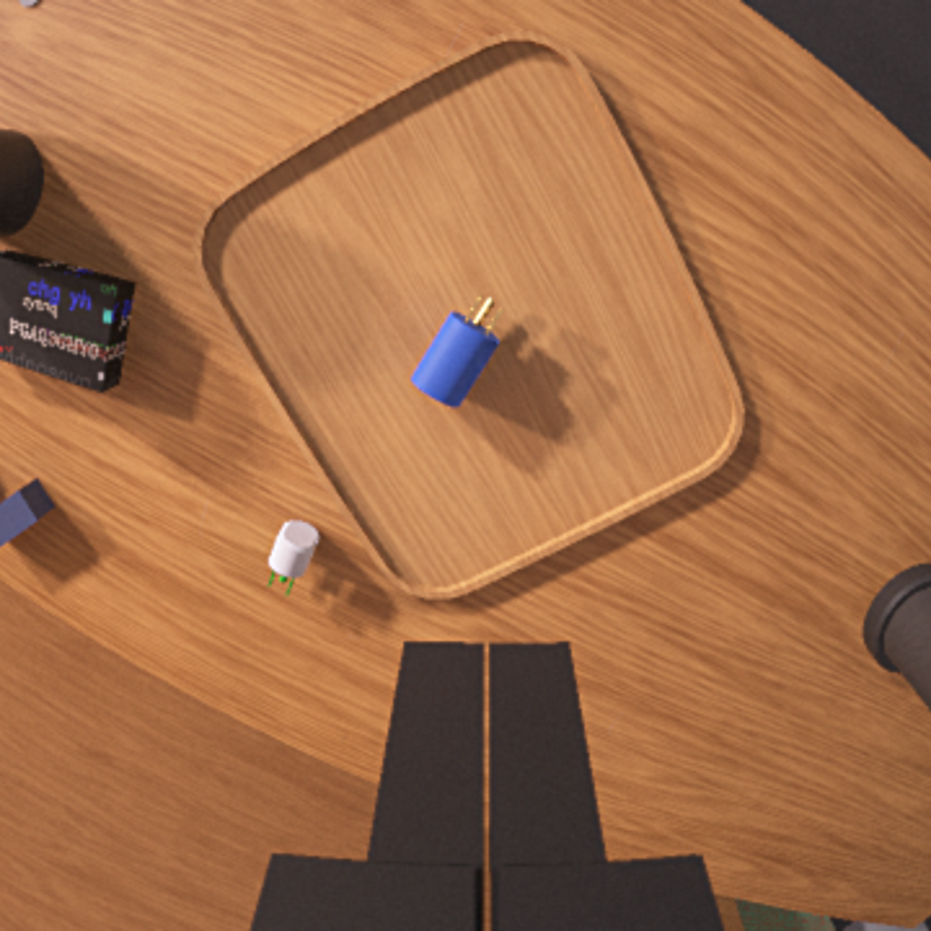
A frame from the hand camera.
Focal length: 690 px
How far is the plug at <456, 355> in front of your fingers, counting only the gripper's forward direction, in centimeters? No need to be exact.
25 cm
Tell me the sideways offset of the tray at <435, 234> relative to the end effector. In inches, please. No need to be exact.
1 in to the left
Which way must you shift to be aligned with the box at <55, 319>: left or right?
Left
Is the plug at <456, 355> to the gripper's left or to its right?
Left
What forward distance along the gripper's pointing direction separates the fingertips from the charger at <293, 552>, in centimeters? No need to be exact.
25 cm
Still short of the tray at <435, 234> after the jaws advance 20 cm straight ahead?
Yes
